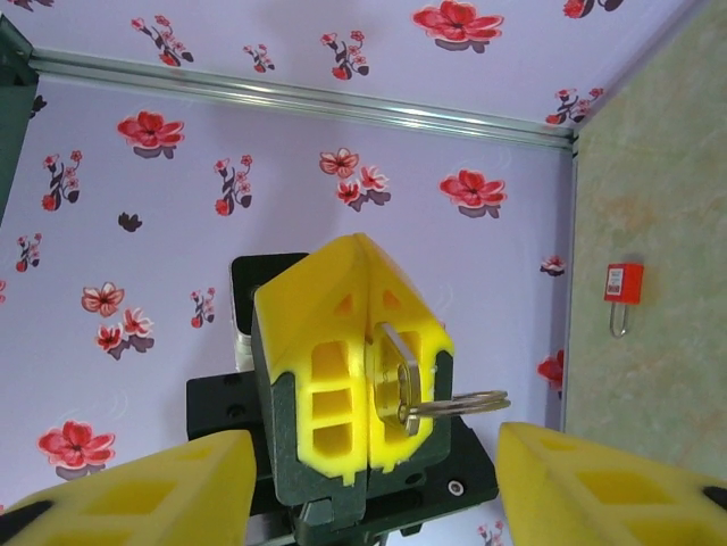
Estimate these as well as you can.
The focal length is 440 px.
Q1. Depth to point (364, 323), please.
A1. Approx. 0.112m

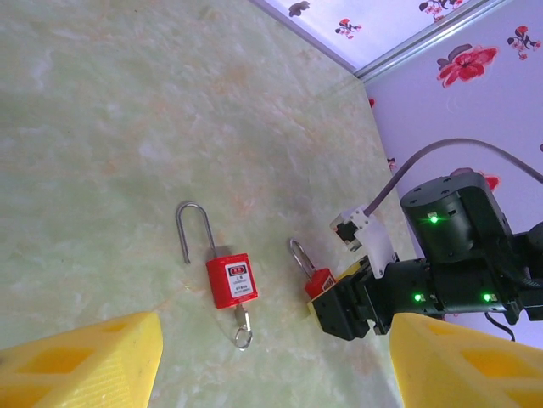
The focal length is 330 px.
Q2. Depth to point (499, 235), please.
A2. Approx. 0.263m

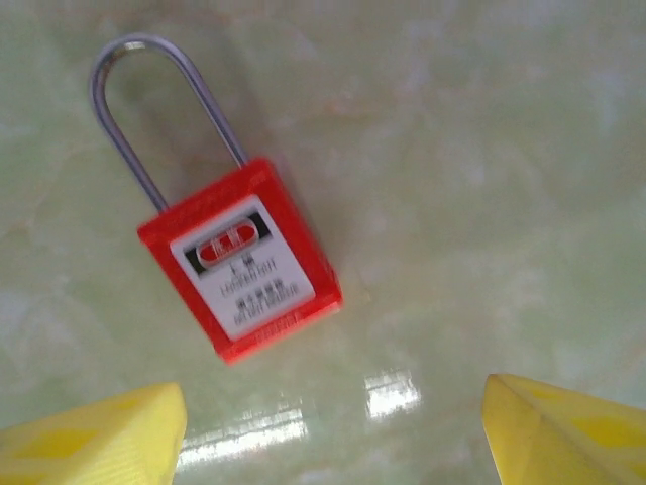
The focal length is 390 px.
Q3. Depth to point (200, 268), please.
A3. Approx. 0.104m

